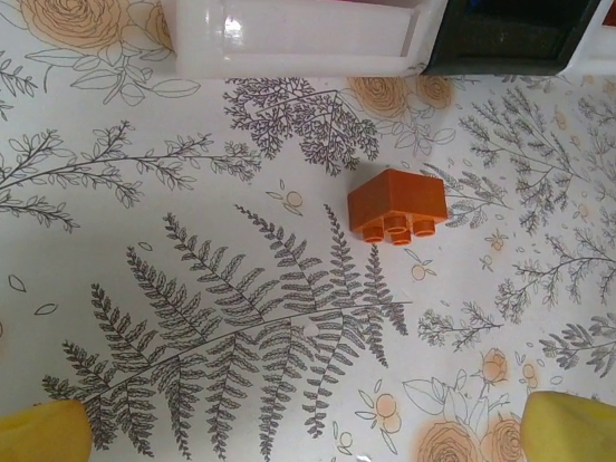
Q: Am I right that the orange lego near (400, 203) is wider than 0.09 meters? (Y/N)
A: N
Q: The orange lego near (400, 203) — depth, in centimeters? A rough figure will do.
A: 18
